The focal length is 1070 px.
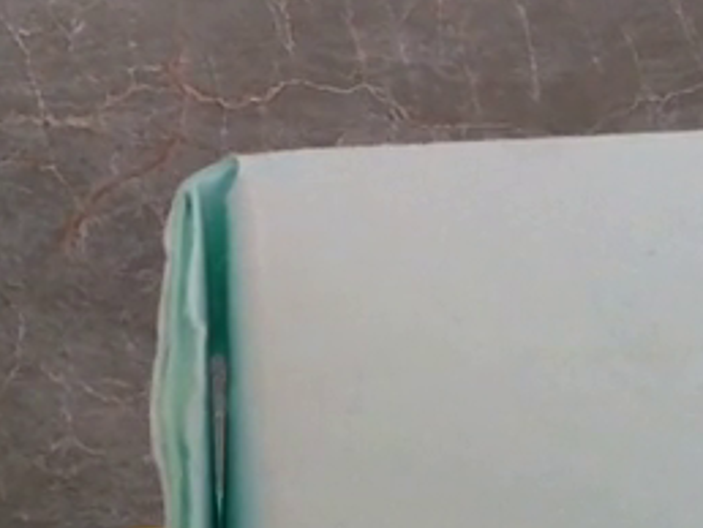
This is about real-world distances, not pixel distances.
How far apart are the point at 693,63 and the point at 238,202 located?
21.2cm

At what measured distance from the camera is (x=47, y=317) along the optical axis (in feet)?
0.559

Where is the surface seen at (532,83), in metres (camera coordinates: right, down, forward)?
(0.037, -0.038, 0.228)

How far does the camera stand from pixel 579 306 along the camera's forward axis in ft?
0.195

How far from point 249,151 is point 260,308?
0.454 ft

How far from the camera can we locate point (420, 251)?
0.197 ft

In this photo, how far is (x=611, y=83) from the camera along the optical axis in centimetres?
23.9

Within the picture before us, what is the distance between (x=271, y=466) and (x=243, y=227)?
14mm

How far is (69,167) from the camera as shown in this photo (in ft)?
0.582

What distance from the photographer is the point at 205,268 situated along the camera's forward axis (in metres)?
0.061

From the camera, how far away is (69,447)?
0.167m

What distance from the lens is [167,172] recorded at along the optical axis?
0.186m

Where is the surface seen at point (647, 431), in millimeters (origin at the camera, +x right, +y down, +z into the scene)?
(15, 8, 57)

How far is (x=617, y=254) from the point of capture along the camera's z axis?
0.201 feet

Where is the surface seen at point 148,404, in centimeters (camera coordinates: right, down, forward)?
(-3.3, 2.3, 17.5)

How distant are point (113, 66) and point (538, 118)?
0.298ft

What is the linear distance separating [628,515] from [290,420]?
0.056 feet
